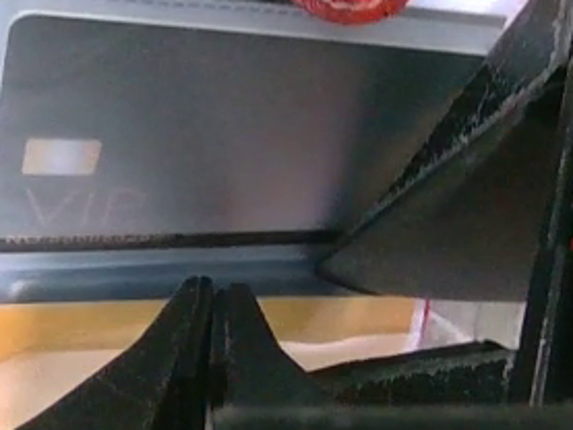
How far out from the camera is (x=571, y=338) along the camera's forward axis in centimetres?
8.0

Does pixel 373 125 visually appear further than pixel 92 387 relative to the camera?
Yes

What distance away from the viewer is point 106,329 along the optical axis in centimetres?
14.6

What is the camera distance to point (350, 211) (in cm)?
15.3

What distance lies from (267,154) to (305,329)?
4.3 cm

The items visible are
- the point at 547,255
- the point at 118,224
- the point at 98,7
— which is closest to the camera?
the point at 547,255

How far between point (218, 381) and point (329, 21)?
57 millimetres

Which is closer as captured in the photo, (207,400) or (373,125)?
(207,400)

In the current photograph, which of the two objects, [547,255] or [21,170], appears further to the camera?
[21,170]

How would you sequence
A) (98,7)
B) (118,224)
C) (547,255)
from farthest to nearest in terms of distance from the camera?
(118,224), (98,7), (547,255)

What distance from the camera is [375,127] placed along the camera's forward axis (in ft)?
0.459

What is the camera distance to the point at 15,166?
4.68 inches

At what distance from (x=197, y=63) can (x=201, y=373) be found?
4.5 centimetres

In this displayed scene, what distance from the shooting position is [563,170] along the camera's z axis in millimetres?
89

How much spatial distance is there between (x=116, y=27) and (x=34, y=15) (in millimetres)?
11

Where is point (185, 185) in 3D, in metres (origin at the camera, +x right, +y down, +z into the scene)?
(-0.017, -0.005, 0.134)

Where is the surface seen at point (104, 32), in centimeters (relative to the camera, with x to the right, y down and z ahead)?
(-2.5, -2.5, 10.9)

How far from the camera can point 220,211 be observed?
0.141m

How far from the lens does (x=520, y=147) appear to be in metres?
0.110

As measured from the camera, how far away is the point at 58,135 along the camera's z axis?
0.118 m

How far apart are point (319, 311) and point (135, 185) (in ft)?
0.165

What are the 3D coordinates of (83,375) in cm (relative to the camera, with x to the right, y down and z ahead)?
(-3.8, 3.0, 14.9)
